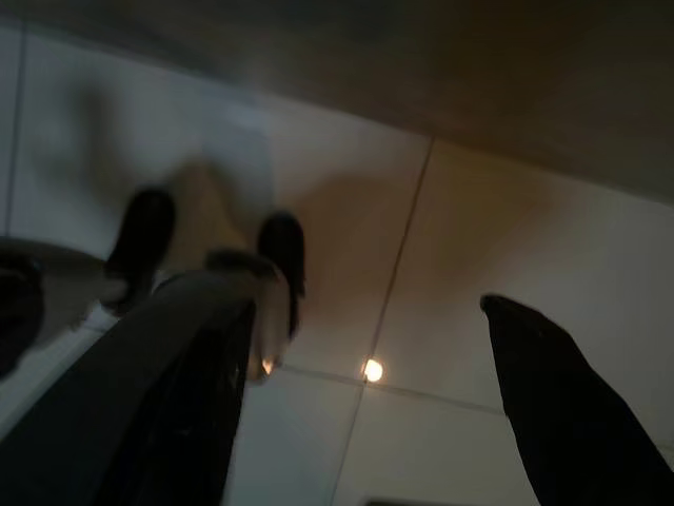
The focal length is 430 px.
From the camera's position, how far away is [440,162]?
60.4cm

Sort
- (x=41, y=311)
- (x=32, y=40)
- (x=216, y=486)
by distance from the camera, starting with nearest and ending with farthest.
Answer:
(x=216, y=486) → (x=41, y=311) → (x=32, y=40)

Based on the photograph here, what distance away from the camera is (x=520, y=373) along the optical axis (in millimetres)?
90

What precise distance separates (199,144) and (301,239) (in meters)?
0.194

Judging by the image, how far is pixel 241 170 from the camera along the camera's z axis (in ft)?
1.952

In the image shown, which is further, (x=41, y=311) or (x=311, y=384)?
(x=311, y=384)

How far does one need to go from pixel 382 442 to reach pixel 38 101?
0.714 meters

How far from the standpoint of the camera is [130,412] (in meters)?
0.066

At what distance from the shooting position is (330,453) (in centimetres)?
68.7

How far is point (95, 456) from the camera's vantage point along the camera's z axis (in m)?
0.060

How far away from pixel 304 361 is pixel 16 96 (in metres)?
0.544

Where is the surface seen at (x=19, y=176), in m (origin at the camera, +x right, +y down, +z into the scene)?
(-0.438, -0.090, 0.589)

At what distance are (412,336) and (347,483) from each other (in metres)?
0.276

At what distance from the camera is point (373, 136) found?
0.597 meters

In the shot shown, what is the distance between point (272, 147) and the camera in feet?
1.942

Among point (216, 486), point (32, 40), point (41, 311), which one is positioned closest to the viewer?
point (216, 486)

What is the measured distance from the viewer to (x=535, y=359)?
0.085 metres

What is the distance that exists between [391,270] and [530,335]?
0.546 meters

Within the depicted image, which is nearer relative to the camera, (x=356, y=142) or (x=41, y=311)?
(x=41, y=311)

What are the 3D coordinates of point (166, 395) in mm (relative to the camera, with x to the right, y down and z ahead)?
(-28, 26, 70)

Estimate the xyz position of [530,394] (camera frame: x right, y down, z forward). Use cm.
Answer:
(4.0, 3.1, 8.5)

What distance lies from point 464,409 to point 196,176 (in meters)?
0.553

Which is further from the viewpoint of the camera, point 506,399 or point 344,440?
point 344,440
